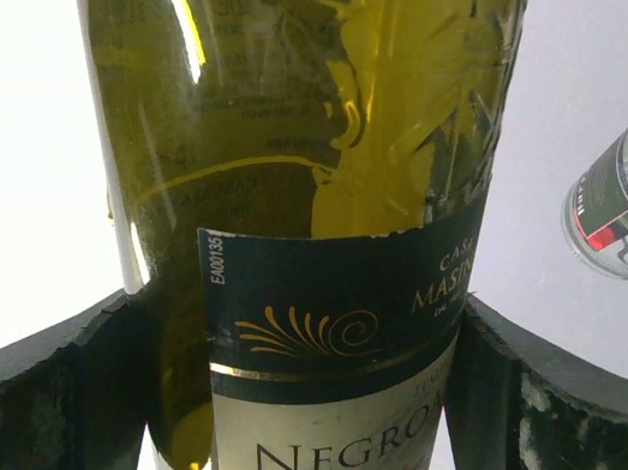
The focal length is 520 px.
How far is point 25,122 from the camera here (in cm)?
52.7

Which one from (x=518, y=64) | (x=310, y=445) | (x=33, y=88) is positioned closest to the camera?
(x=310, y=445)

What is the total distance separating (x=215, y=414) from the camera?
9.2cm

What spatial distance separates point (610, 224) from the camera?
33.2cm

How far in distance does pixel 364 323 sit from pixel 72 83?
54.2 centimetres

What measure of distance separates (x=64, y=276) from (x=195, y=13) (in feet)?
1.678

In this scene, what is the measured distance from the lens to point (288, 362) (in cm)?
8.2

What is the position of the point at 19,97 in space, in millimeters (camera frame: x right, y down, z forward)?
(-300, -140, 529)

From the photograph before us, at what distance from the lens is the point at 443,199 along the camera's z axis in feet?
0.261

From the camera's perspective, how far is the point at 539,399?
0.078 metres

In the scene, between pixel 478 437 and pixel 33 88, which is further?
pixel 33 88

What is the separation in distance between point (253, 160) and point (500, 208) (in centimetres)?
54.8

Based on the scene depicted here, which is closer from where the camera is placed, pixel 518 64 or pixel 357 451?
pixel 357 451

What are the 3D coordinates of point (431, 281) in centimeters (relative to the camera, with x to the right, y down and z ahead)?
(1.9, 0.8, 8.4)

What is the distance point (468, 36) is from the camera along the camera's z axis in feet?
0.230

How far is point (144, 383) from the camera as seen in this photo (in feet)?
0.387

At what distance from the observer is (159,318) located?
3.57 inches

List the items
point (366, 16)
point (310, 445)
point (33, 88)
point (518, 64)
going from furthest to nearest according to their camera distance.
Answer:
1. point (518, 64)
2. point (33, 88)
3. point (310, 445)
4. point (366, 16)

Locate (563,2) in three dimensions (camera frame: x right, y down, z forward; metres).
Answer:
(0.292, -0.272, 0.593)

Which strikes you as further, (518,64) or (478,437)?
(518,64)

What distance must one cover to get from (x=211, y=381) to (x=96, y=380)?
0.023 m

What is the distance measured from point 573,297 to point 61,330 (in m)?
0.563
